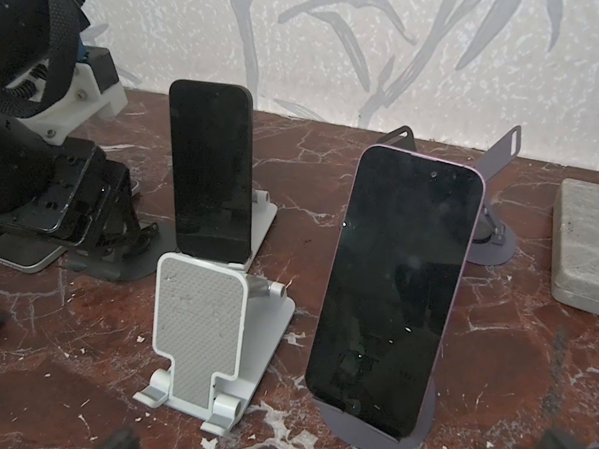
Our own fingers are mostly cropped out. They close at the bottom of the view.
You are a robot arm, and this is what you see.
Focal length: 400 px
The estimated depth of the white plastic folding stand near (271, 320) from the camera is 32 cm.
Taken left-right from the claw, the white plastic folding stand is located 5 cm left.
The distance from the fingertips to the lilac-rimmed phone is 13 cm.
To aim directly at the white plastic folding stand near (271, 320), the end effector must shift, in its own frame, down.
